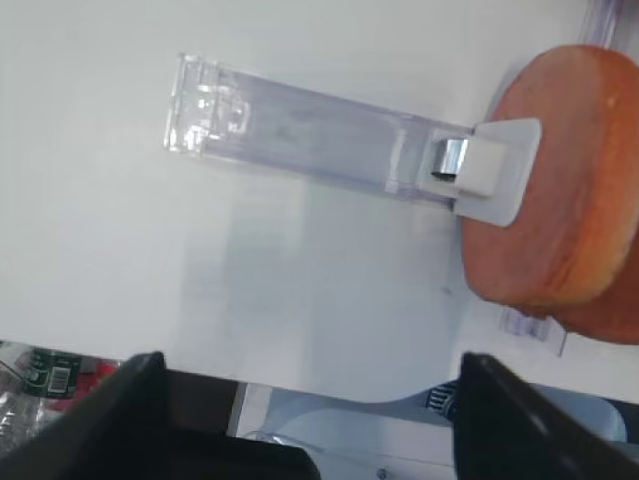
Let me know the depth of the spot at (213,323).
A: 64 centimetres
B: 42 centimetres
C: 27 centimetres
C
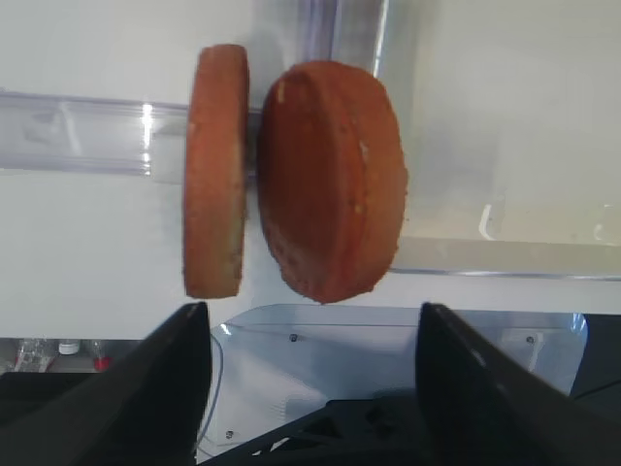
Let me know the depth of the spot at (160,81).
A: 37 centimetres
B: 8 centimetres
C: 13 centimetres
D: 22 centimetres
D
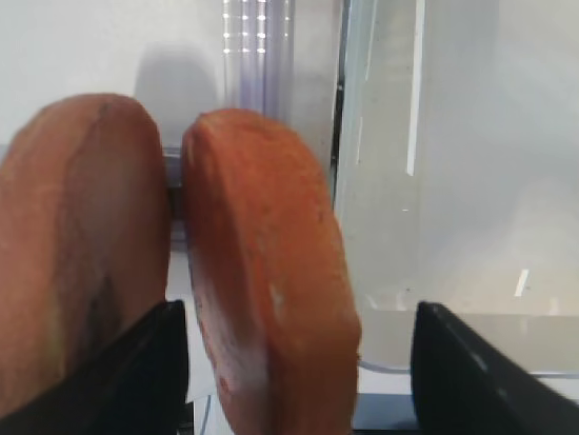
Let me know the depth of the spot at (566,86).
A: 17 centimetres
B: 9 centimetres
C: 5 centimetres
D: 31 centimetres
A
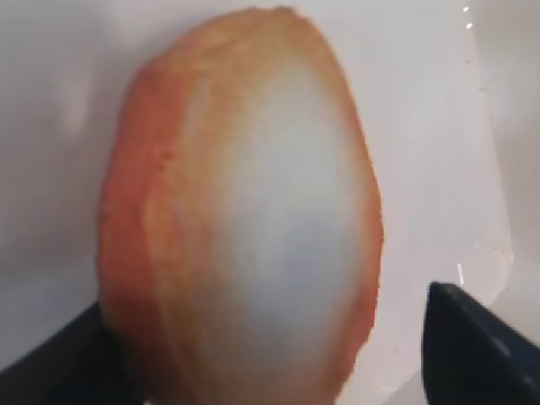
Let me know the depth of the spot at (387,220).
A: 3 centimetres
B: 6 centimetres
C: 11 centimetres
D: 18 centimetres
D
